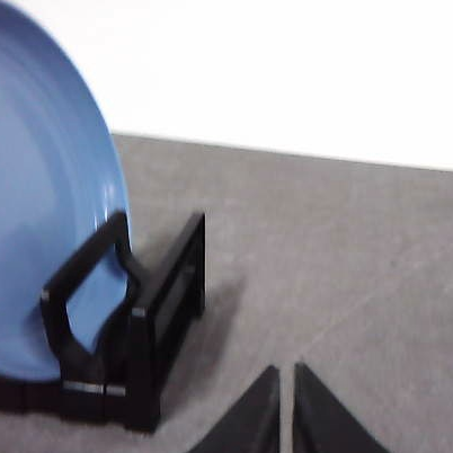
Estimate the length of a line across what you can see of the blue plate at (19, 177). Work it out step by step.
Physical span: about 19.7 cm
Edges: (21, 14), (21, 379)
Apparent span = 379 - 14 = 365 px
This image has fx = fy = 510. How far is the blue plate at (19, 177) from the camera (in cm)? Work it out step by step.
Depth = focal length * physical span / apparent span = 510 * 19.7 / 365 = 27.5 cm
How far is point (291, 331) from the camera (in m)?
0.36
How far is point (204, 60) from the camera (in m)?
0.67
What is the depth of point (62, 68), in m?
0.32
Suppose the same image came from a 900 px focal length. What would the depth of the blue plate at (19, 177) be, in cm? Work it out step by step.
Depth = focal length * physical span / apparent span = 900 * 19.7 / 365 = 48.6 cm
